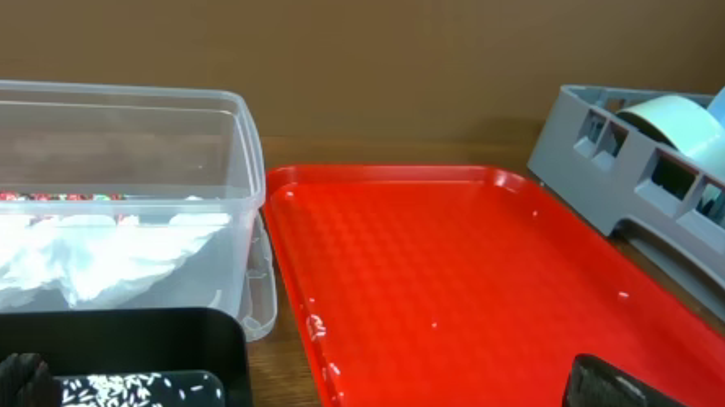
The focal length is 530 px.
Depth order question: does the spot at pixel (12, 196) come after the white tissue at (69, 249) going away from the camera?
yep

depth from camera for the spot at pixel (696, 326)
Maybe 410mm.

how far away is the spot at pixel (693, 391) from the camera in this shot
I'd estimate 368mm.

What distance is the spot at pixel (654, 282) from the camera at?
447mm.

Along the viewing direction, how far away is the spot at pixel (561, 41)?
Roughly 676mm.

